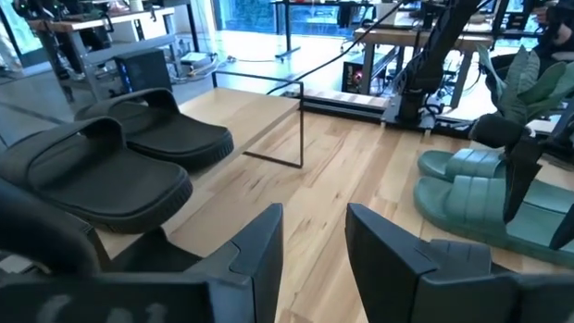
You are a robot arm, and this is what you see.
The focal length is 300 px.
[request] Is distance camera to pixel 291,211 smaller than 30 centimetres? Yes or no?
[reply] No
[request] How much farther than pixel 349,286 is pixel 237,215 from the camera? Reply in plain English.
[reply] Something like 12.5 centimetres.
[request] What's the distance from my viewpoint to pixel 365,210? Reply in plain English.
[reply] Approximately 9.8 centimetres.
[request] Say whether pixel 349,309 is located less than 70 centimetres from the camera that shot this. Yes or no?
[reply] Yes
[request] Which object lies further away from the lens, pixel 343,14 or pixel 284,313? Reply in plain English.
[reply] Pixel 343,14 is farther.
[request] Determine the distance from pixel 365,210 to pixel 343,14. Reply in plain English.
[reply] It comes to 484.4 centimetres.
